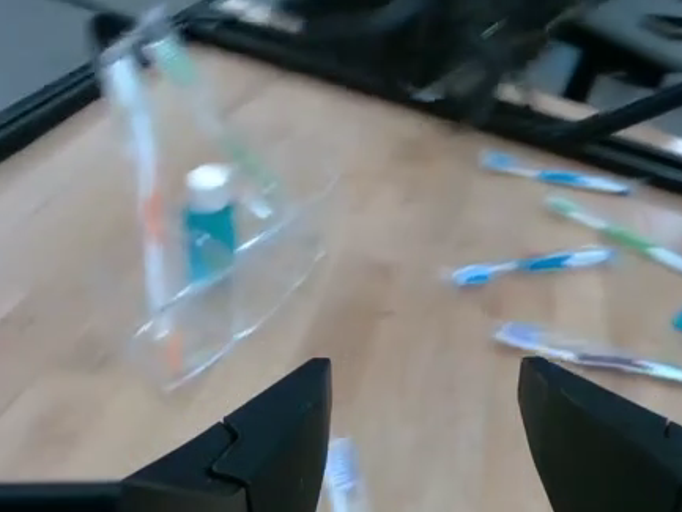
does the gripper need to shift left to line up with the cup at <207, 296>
Yes
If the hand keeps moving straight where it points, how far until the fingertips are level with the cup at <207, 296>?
24.9cm
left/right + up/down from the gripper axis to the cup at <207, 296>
Left by 13.4cm; down by 7.9cm
